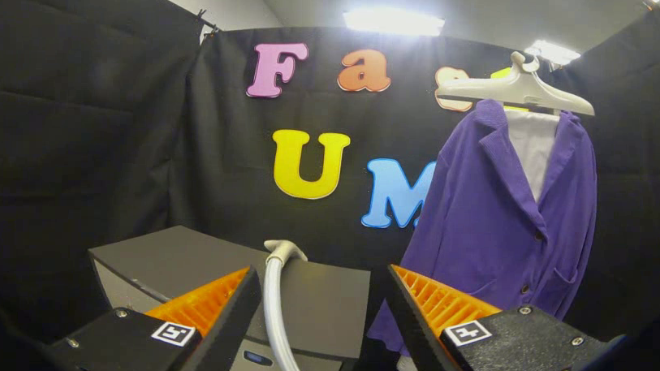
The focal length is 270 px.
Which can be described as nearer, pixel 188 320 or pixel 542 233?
pixel 188 320

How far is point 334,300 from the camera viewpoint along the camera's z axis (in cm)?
41.5

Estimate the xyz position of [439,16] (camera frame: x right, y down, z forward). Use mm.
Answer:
(1224, -2045, 2137)

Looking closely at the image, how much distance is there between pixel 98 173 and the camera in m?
0.670

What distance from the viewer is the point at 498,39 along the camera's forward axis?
89.79 inches

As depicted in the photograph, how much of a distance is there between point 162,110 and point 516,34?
11.677ft

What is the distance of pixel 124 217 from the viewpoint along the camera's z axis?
2.571ft

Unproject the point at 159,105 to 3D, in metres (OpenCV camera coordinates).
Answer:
(-0.689, -0.353, 0.867)

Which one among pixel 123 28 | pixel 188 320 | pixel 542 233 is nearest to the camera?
pixel 188 320

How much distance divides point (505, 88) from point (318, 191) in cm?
78.1

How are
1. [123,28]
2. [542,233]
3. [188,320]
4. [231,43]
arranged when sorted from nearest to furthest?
[188,320] → [542,233] → [123,28] → [231,43]

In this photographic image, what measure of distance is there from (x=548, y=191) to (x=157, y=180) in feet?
3.971

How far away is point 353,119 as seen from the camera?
40.88 inches

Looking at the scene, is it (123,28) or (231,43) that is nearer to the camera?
(123,28)

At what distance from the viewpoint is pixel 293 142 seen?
1043 mm

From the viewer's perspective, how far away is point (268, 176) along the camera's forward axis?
3.401ft

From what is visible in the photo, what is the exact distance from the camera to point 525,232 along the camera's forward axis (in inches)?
14.70

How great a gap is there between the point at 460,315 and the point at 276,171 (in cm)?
99.7

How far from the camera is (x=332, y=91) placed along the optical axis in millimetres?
1045

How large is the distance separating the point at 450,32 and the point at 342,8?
52.98 inches

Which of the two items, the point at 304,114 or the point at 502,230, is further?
the point at 304,114

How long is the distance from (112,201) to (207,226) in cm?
40.8

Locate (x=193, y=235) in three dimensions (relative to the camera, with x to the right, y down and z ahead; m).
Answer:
(-0.332, 0.148, 0.587)
